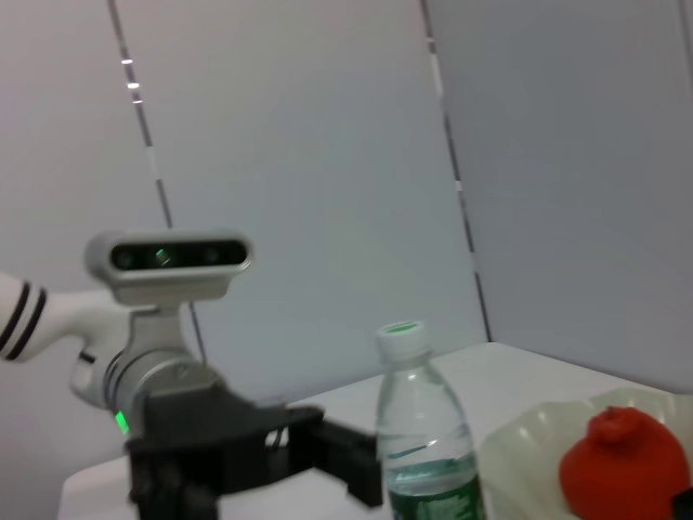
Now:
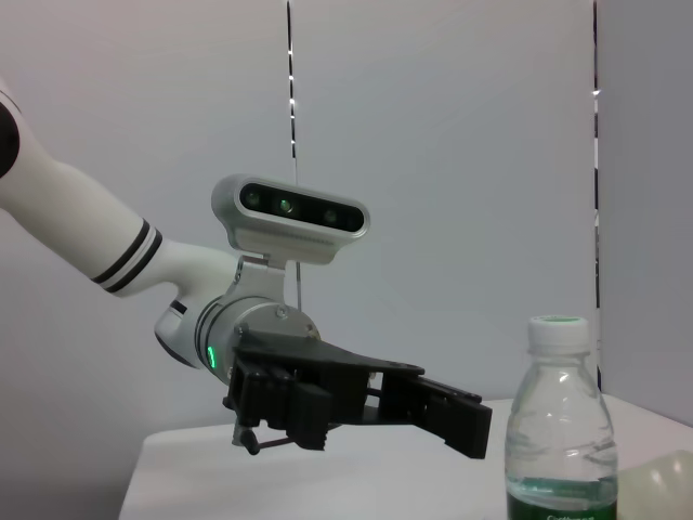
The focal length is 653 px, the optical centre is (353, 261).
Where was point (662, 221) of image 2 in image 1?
[513, 178]
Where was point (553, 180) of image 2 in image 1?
[415, 153]
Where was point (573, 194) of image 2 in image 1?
[435, 162]
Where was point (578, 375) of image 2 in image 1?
[424, 372]
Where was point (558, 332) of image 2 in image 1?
[400, 341]
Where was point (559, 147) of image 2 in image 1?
[414, 121]
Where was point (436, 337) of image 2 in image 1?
[334, 321]
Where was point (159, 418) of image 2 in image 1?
[76, 459]
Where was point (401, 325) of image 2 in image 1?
[298, 317]
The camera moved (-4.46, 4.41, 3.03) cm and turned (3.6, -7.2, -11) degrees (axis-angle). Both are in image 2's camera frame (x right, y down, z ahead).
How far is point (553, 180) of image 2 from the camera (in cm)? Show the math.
Match in image 1: (415, 153)
Lens distortion: small
Without the rotation = (415, 153) rotated by (-3.6, 7.2, 11) degrees = (514, 215)
Disparity in x = 514 - 553 = -39 px
Pixels from centre = 514 - 353 = 161 px
Depth = (focal length × move right - pixels from centre × move ahead) / disparity = (653 × (-4.46) - 161 × 3.03) / (-39) = (-2912.38 - 487.83) / (-39) = -3400.21 / (-39) = 87.2 cm
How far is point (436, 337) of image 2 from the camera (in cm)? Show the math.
Match in image 1: (334, 321)
Lens distortion: small
Without the rotation = (334, 321) rotated by (-3.6, 7.2, 11) degrees = (401, 366)
Disparity in x = 401 - 436 = -35 px
Pixels from centre = 401 - 353 = 48 px
Depth = (focal length × move right - pixels from centre × move ahead) / disparity = (653 × (-4.46) - 48 × 3.03) / (-35) = (-2912.38 - 145.44) / (-35) = -3057.82 / (-35) = 87.4 cm
